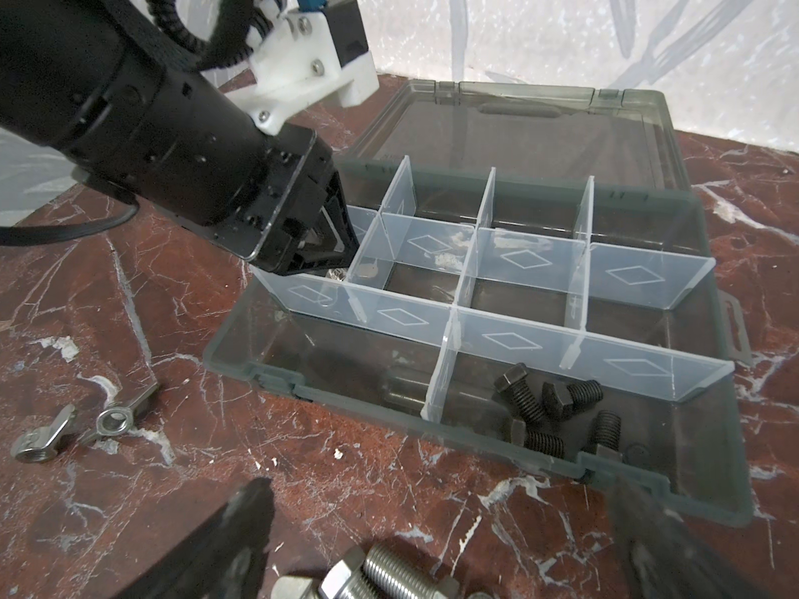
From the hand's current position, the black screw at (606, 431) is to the right.
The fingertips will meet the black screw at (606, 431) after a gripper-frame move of 4.0 inches to the right, 2.6 inches down and 3.2 inches forward.
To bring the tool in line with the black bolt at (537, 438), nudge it right.
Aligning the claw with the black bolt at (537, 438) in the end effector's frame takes 2.4 inches to the right and 2.7 inches down.
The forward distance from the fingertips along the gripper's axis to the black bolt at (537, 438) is 3.2 inches.
